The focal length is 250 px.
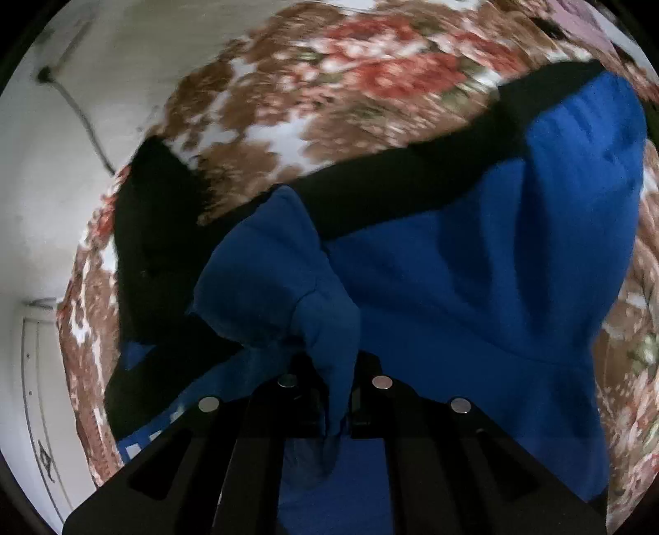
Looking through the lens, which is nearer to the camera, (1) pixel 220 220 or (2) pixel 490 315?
(2) pixel 490 315

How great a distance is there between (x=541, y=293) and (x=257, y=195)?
27.8 centimetres

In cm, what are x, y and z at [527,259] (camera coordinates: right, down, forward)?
(12.4, -0.7, 12.7)

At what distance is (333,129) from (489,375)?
0.278 meters

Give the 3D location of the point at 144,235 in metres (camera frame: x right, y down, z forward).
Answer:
(-0.269, -0.051, 0.283)

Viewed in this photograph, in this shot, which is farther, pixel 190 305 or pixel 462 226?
pixel 190 305

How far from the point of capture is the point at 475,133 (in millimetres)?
165

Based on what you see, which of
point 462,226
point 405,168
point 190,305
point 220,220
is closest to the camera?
point 462,226

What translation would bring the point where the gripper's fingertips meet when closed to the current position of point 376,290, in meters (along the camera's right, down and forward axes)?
(0.028, -0.022, 0.035)

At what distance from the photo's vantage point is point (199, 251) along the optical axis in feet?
0.815

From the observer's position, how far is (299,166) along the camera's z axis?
10.21 inches

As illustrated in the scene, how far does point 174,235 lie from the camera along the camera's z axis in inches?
10.64

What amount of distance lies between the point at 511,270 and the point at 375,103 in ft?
0.765

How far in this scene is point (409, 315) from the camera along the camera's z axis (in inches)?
6.01

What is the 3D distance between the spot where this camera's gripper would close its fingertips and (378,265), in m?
0.063

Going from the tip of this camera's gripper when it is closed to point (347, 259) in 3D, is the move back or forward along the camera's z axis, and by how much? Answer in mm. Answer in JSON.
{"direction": "forward", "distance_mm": 49}

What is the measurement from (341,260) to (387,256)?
0.033m

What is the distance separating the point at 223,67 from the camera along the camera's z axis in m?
0.339

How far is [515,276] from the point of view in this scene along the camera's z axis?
5.03 inches

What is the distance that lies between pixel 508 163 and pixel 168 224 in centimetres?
37.3

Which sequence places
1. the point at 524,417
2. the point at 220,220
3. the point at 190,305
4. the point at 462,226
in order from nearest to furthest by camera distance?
the point at 524,417 → the point at 462,226 → the point at 190,305 → the point at 220,220

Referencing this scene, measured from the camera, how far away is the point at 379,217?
183mm

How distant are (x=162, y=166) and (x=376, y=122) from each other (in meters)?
0.315

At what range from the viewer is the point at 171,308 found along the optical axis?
240mm

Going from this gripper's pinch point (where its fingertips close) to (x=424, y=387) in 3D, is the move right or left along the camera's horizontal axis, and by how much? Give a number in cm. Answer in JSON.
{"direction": "right", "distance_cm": 5.4}

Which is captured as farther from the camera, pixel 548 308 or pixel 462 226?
pixel 462 226

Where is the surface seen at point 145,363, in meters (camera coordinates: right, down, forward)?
(-0.234, 0.114, 0.233)
